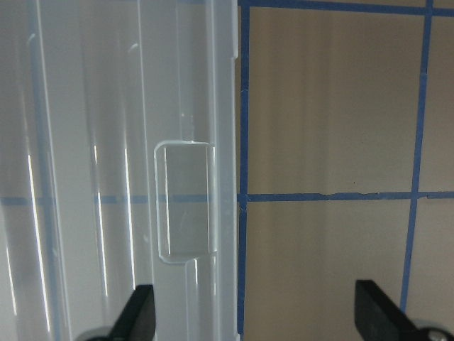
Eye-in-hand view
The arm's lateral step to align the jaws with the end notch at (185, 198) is 6.8 cm to the left.
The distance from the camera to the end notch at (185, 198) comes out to 42.2 cm.
